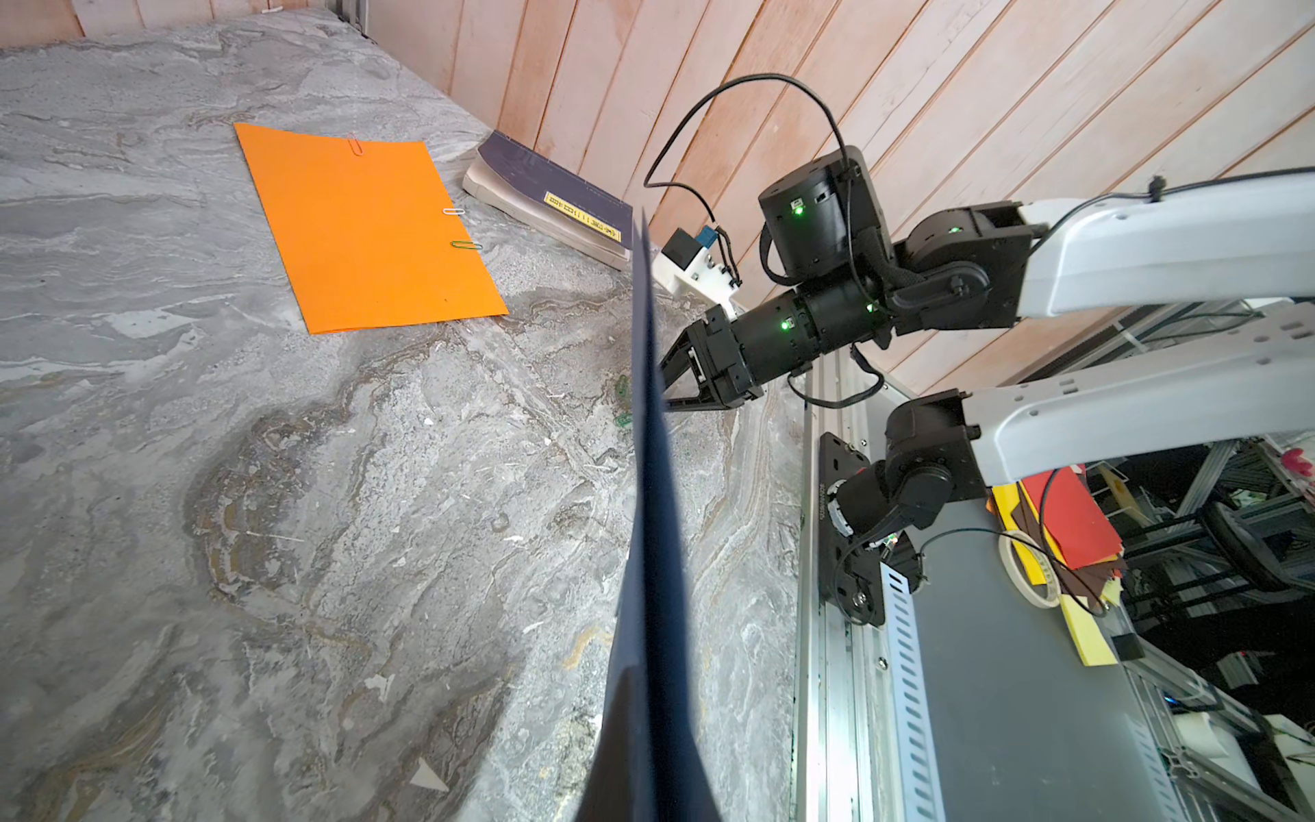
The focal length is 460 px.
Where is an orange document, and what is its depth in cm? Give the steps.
Location: (353, 201)
Edge pixels: (280, 252), (446, 191)
Span in pixels = √((446 - 280)² + (252 - 191)²) = 177 px
Actual span ≈ 15.6 cm
Distance = focal length · actual span / span in pixels = 460 · 15.6 / 177 = 40.5 cm
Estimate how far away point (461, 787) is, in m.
0.23
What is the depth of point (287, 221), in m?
0.35
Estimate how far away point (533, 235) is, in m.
0.48
